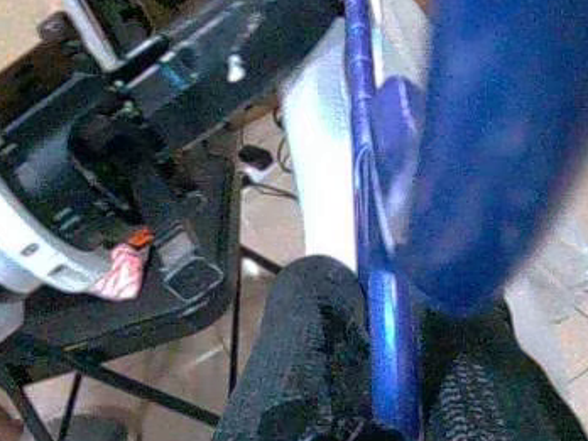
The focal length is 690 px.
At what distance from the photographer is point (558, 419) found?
68 millimetres

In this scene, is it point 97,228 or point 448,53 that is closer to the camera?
point 448,53

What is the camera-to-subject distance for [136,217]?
0.697ft

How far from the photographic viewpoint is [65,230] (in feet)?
0.678

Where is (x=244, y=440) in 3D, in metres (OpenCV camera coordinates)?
(-0.005, 0.021, 0.064)

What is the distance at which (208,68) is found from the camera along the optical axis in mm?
200

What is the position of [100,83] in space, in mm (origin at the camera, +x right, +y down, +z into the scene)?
(-55, -39, 199)

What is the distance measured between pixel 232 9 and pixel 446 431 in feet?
0.528

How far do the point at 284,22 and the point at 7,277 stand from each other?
117 millimetres

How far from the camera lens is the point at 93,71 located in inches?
7.84

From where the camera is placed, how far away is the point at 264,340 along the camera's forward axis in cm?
8.4

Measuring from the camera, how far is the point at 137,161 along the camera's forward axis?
20.7 centimetres

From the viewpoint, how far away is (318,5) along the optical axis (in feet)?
0.660

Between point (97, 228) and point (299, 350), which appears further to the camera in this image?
point (97, 228)

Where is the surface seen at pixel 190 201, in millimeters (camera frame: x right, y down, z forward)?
(-34, -6, 225)

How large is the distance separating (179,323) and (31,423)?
10.36 inches

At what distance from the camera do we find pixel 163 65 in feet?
0.659

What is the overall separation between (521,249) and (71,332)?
921mm

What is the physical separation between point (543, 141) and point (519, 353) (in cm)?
2.7

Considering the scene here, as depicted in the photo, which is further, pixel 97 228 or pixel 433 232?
pixel 97 228
